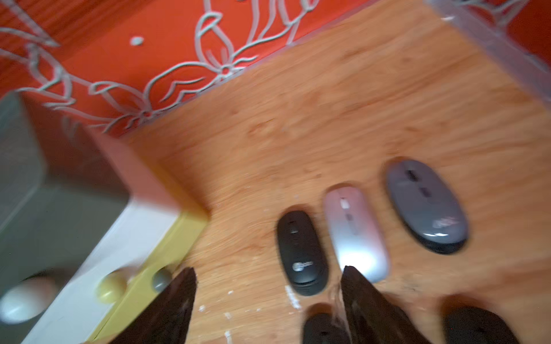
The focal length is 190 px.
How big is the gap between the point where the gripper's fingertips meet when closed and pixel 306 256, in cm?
16.2

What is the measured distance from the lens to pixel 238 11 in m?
0.402

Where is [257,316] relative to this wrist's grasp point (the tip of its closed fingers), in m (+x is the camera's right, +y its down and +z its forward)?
(-0.018, 0.139, 0.169)

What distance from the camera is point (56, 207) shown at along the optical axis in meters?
0.167

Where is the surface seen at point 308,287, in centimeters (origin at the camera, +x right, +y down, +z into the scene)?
(4.5, 13.3, 23.1)

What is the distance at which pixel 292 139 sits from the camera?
341mm

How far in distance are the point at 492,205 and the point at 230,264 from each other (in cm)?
34.5

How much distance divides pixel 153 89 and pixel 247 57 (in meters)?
0.237

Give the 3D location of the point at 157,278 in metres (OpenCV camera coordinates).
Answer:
(-0.166, 0.150, 0.282)

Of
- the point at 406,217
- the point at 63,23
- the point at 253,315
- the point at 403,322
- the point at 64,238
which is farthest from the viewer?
the point at 63,23

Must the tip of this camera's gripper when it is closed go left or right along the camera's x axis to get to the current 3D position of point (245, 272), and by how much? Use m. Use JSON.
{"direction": "left", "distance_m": 0.038}

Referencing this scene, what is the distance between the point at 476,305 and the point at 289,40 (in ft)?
1.636

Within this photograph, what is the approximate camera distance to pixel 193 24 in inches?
15.47

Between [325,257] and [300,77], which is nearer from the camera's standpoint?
[325,257]

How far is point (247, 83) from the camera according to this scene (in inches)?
17.03

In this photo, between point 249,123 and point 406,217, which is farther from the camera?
point 249,123

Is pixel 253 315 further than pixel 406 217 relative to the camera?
Yes

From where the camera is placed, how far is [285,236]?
26.8 centimetres

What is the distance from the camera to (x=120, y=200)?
203 millimetres

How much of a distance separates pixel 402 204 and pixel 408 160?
0.195 feet

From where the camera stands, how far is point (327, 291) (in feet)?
0.813

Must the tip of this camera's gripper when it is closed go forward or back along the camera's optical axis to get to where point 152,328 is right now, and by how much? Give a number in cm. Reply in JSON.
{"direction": "back", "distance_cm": 3.3}

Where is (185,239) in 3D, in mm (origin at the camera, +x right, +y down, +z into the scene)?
(-134, 104, 305)

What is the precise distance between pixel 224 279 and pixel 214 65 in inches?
16.95

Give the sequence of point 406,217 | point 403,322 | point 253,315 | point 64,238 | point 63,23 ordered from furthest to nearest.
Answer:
1. point 63,23
2. point 253,315
3. point 406,217
4. point 64,238
5. point 403,322

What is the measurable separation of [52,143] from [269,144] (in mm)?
273

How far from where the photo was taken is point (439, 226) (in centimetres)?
20.8
